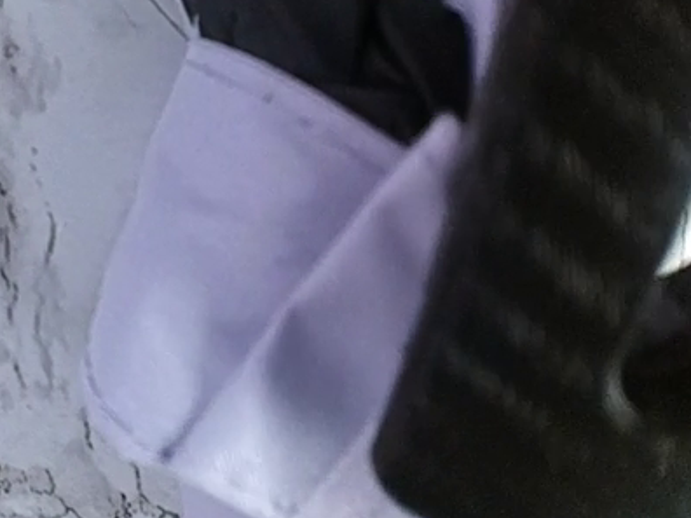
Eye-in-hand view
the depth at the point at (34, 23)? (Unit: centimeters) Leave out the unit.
7.2
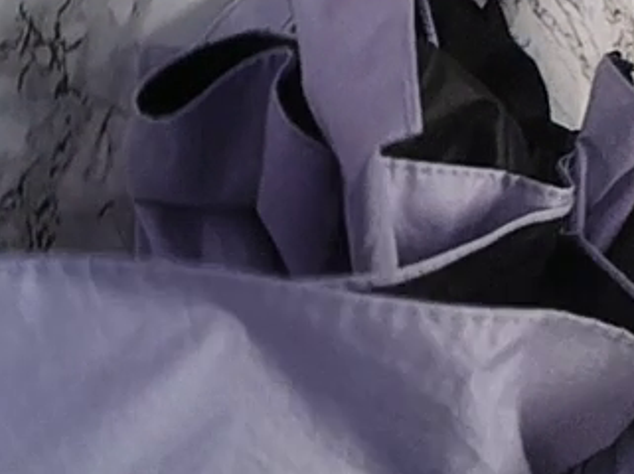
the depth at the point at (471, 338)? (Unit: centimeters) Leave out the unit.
8.6
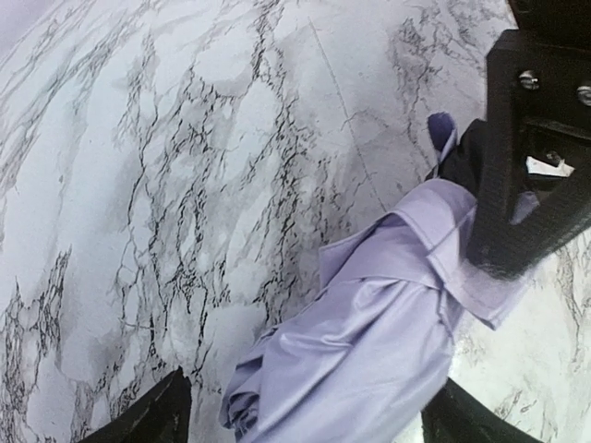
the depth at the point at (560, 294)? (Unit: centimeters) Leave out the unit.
13.9
